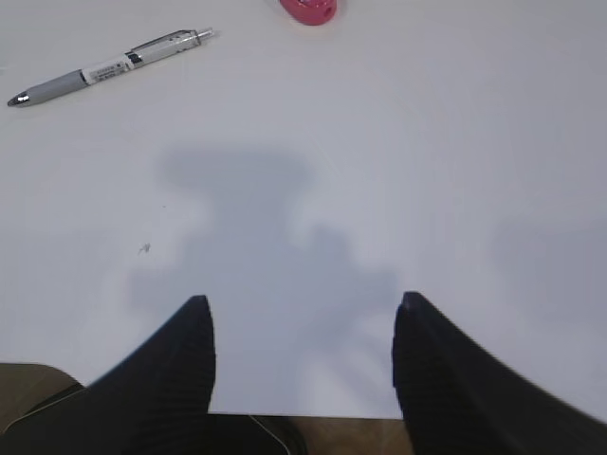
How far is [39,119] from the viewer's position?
32.7 cm

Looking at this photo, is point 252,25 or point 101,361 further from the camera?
point 252,25

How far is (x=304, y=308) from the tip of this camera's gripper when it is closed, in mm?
173

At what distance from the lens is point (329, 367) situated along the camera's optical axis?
0.281 meters

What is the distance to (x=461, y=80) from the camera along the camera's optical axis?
32.5 centimetres

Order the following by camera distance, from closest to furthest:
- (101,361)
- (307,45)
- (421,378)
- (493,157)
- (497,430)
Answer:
(497,430)
(421,378)
(101,361)
(493,157)
(307,45)

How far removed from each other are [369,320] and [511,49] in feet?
0.703

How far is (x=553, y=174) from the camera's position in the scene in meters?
0.306

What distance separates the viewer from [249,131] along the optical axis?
1.052 ft

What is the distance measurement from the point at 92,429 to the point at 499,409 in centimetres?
5.8

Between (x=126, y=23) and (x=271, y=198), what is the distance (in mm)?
173

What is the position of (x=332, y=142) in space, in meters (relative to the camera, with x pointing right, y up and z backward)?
(0.018, 0.046, -0.317)

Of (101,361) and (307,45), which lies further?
(307,45)

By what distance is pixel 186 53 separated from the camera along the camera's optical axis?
0.337m

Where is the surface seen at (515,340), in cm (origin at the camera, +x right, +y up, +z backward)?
(12.6, -7.9, -28.1)

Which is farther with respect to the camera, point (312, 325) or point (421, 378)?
point (312, 325)

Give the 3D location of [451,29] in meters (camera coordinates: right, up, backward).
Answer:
(0.105, 0.129, -0.335)

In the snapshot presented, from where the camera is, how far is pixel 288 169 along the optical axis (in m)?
0.313

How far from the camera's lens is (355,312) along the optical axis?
0.946ft

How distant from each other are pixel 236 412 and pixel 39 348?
129 millimetres

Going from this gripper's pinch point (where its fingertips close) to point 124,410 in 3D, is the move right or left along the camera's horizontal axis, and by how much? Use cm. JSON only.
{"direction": "left", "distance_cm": 2.6}

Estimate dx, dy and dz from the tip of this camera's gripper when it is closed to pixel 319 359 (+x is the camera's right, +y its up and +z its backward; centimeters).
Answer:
(0.9, -6.5, -16.1)

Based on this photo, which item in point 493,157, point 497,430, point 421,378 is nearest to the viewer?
point 497,430

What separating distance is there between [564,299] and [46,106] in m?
0.365

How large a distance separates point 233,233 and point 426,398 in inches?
8.72

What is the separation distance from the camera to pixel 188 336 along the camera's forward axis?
3.72 inches

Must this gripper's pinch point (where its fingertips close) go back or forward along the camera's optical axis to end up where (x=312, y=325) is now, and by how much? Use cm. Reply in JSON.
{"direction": "forward", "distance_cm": 16.6}
